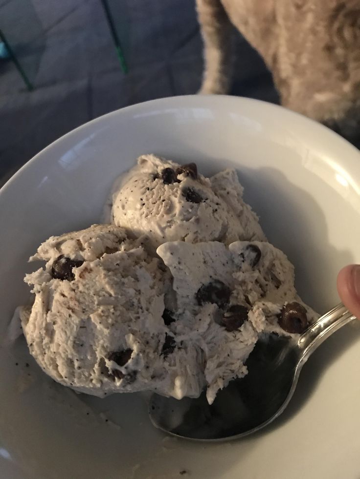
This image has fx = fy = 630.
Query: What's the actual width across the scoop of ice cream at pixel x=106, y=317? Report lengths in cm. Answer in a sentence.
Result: The true width of the scoop of ice cream at pixel x=106, y=317 is 5.6 cm.
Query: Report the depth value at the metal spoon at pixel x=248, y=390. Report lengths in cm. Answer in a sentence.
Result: The distance from the camera to the metal spoon at pixel x=248, y=390 is 23.3 cm.
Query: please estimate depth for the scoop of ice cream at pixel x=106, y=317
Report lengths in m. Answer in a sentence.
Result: The camera is separated from the scoop of ice cream at pixel x=106, y=317 by 0.218 m.
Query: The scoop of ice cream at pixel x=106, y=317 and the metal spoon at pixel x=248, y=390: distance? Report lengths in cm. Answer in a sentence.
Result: Measured in 3D, the distance from the scoop of ice cream at pixel x=106, y=317 to the metal spoon at pixel x=248, y=390 is 6.0 cm.
